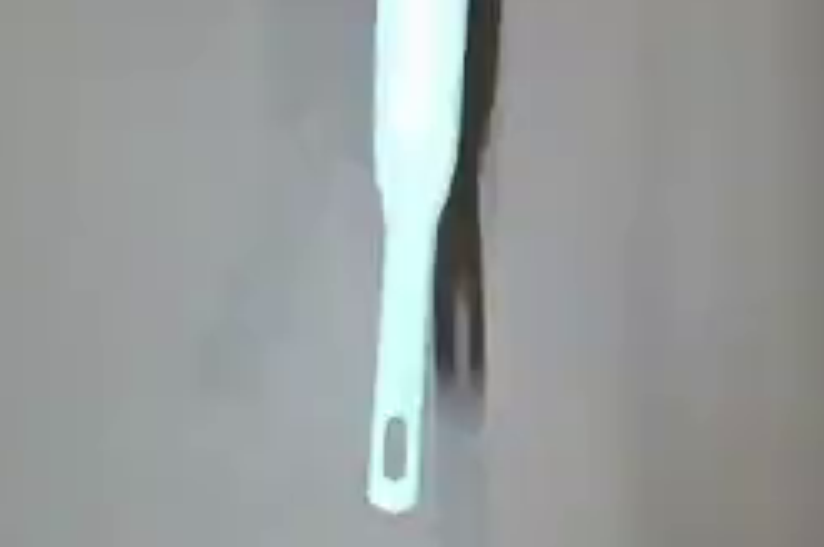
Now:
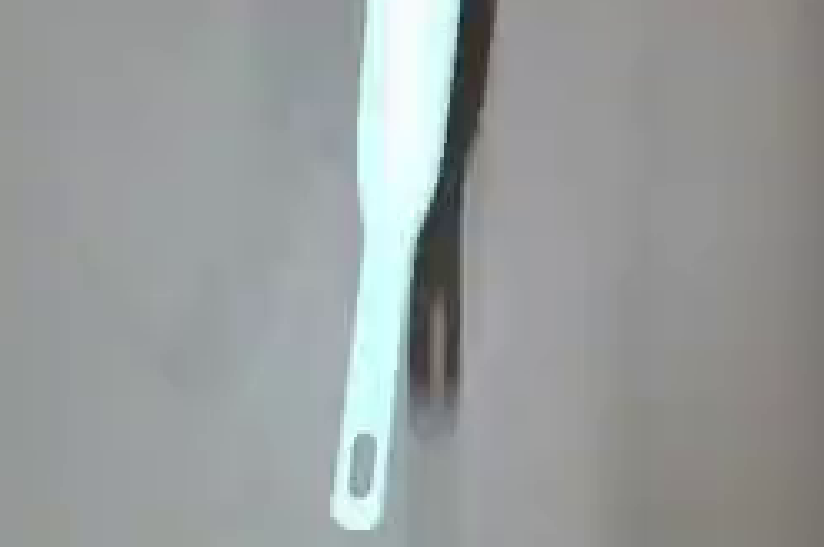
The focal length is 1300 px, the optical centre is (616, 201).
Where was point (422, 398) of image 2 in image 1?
[448, 388]
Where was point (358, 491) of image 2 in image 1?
[392, 474]
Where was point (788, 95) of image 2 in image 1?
[793, 74]
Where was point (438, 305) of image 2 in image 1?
[461, 296]
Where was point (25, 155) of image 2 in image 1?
[48, 165]
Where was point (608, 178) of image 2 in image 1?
[620, 163]
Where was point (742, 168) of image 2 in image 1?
[750, 148]
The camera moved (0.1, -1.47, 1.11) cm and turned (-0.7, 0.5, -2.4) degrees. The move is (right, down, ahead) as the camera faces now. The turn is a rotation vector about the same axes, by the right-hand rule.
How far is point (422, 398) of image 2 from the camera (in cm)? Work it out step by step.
Same point in image 1: (448, 388)
Lens distortion: small
With the camera's turn undone = (448, 388) rotated by (0.7, -0.5, 2.4) degrees = (429, 365)
Shift in y = 365 - 398 = -33 px
Pixels from centre = 365 - 201 = 164 px
Depth = (focal length · move down - pixels from centre · move ahead) / shift = (1300 · (-1.47) - 164 · 1.11) / (-33) = (-1911 - 182.04) / (-33) = -2093.04 / (-33) = 63.4 cm
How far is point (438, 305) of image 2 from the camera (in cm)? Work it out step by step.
Same point in image 1: (461, 296)
Lens distortion: small
With the camera's turn undone = (461, 296) rotated by (0.7, -0.5, 2.4) degrees = (446, 273)
Shift in y = 273 - 305 = -32 px
Pixels from centre = 273 - 201 = 72 px
Depth = (focal length · move down - pixels from centre · move ahead) / shift = (1300 · (-1.47) - 72 · 1.11) / (-32) = (-1911 - 79.92) / (-32) = -1990.92 / (-32) = 62.2 cm
